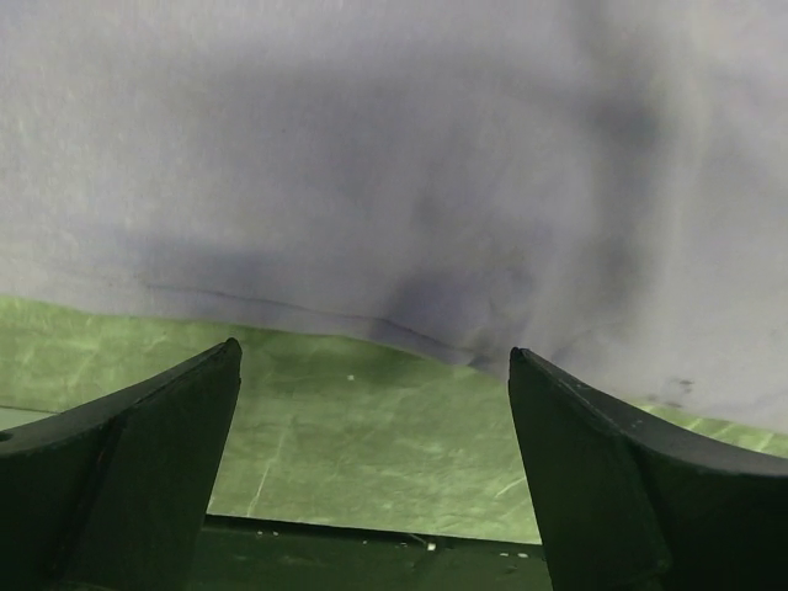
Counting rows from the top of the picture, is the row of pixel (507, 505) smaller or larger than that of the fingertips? larger
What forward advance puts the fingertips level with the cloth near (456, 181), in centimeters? approx. 4 cm
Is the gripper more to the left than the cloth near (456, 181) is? yep
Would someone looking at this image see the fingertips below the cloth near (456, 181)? yep
